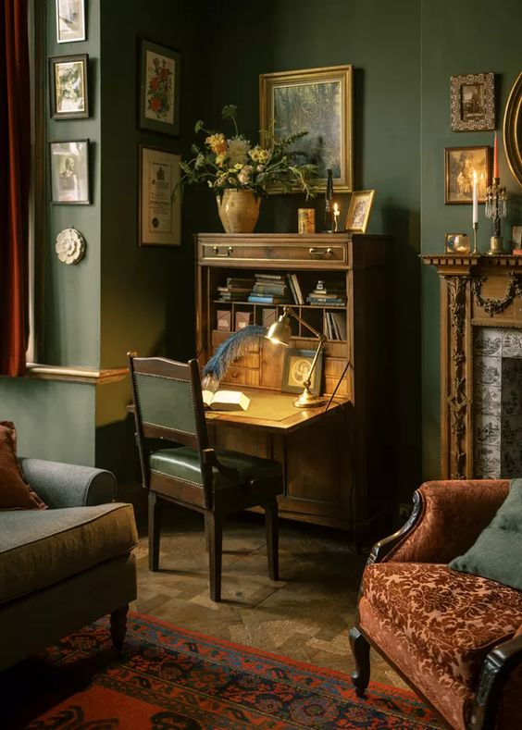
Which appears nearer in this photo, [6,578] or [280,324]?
[6,578]

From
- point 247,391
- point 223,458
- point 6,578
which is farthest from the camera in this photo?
point 247,391

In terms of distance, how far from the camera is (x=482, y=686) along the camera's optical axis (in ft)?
7.06

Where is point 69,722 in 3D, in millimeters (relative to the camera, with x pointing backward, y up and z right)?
(-2682, -1113, -595)

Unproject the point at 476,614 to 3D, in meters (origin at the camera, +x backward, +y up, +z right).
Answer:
(-2.35, -0.68, 0.59)

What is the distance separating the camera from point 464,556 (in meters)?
2.68

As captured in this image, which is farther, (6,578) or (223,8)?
(223,8)

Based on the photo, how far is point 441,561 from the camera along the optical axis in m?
2.80

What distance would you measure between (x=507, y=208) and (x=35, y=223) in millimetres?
2317

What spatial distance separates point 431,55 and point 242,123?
1.22m

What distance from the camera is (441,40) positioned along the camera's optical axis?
3.95 m

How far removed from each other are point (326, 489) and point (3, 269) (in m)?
1.95

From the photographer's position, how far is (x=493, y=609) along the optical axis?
2377 mm

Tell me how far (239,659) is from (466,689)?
1065 millimetres

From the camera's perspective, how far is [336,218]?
4.40 meters

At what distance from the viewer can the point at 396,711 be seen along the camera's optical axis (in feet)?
8.95

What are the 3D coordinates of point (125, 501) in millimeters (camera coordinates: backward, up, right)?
(-4500, -711, -709)

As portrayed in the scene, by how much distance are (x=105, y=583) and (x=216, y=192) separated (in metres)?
2.27

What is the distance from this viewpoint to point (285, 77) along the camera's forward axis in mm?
4605

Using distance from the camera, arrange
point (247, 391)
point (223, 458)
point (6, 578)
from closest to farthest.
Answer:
point (6, 578)
point (223, 458)
point (247, 391)

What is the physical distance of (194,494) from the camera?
11.8ft

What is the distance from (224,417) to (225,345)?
528 mm
